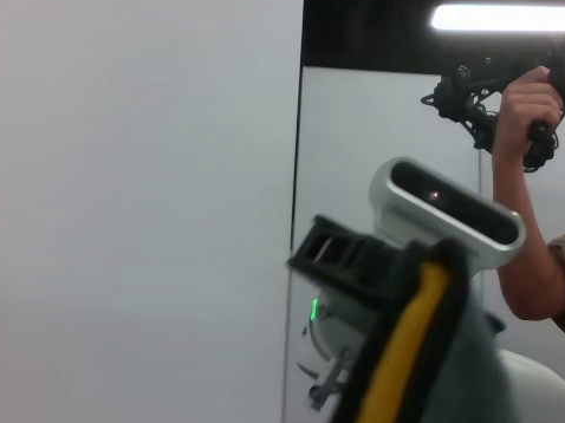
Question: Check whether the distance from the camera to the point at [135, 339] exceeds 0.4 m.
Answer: yes

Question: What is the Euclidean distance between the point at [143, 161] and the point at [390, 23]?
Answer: 3.50 m

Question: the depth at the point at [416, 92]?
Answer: 1.54 m

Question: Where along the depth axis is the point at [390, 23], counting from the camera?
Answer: 4.12 m

